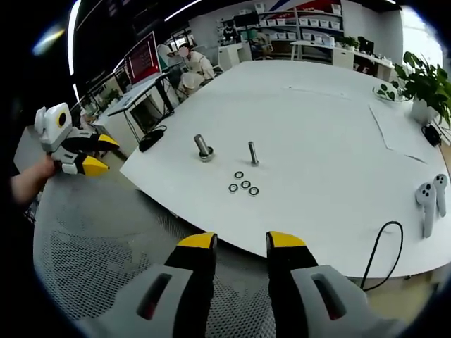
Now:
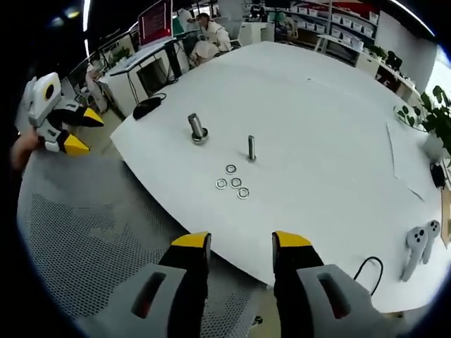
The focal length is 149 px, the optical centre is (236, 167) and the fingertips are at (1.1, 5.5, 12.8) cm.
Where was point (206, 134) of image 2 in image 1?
[211, 151]
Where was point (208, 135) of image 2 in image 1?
[213, 152]
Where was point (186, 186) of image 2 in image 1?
[202, 197]
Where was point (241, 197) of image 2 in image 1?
[252, 195]
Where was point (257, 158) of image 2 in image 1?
[259, 162]
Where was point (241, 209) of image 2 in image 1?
[254, 205]
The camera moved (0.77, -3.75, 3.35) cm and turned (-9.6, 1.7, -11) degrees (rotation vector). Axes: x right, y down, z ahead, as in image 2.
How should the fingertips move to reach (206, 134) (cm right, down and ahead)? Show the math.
In image 1: (211, 151)
Lens distortion: small
Without the rotation = (211, 151) rotated by (9.6, -1.7, 11) degrees = (212, 120)
Shift in y = 120 − 134 = -14 px
Pixels from centre = 120 − 167 = -47 px
Depth = (focal length × move down − pixels from centre × move ahead) ÷ shift = (149 × (-3.75) − (-47) × 3.35) ÷ (-14) = (-558.75 − (-157.45)) ÷ (-14) = -401.3 ÷ (-14) = 28.7 cm
Right of the camera ≈ -6.0 cm
Down from the camera ≈ -6.7 cm
Offset = (right, down, depth) − fingertips = (-6.0, -6.7, 28.7) − (1.1, 5.5, 12.8) = (-7.1, -12.2, 15.9) cm
Between the fingers? no
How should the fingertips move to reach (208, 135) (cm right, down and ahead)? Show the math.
In image 1: (213, 152)
Lens distortion: too large to triangulate
Depth by eye ≈ 29.9 cm
Right of the camera ≈ -5.8 cm
Down from the camera ≈ -6.7 cm
Offset = (right, down, depth) − fingertips = (-5.8, -6.7, 29.9) − (1.1, 5.5, 12.8) = (-6.9, -12.2, 17.1) cm
Between the fingers? no
